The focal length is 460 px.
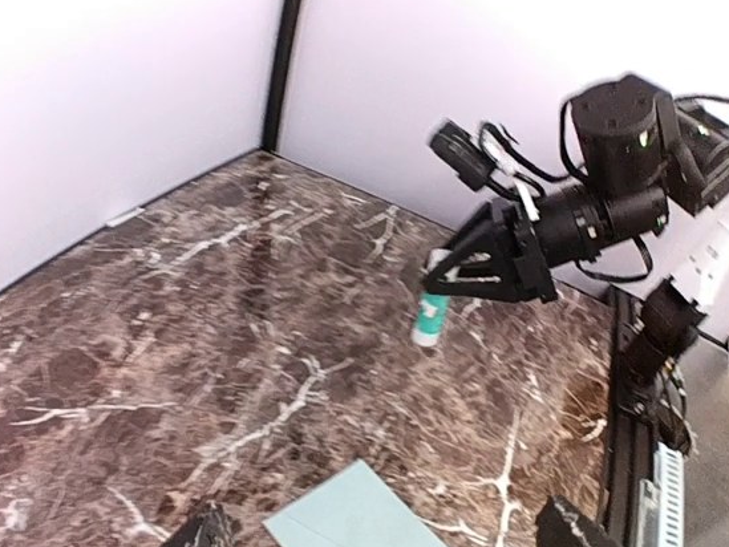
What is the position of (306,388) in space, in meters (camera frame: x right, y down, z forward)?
(-0.059, 0.116, 0.449)

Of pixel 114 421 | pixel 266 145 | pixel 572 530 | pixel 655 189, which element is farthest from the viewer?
pixel 266 145

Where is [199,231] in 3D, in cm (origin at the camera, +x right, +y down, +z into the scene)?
(-23.2, -5.9, 61.4)

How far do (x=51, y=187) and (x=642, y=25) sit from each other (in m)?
0.854

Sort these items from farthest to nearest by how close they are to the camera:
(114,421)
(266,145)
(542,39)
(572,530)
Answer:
(266,145) → (542,39) → (114,421) → (572,530)

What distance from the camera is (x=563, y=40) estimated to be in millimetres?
593

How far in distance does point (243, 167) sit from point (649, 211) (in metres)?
0.670

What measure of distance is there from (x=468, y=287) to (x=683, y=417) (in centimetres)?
43.2

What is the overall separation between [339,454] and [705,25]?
75.3cm

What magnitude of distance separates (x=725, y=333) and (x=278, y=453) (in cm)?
81.1

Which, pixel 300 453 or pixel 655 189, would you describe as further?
pixel 300 453

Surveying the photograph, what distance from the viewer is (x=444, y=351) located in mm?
532

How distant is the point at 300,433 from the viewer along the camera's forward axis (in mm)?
407

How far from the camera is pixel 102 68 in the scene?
0.481 metres

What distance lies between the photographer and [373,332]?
533 mm

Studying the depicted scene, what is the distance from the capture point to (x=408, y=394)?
470 mm

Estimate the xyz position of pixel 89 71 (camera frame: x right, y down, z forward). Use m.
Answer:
(-0.346, -0.255, 0.464)

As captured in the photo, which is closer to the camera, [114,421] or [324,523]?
[324,523]

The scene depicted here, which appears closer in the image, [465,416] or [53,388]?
[53,388]

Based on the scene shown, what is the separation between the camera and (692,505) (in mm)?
397

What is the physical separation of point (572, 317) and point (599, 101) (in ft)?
1.495

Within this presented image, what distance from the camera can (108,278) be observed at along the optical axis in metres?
0.503

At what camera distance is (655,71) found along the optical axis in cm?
54.6
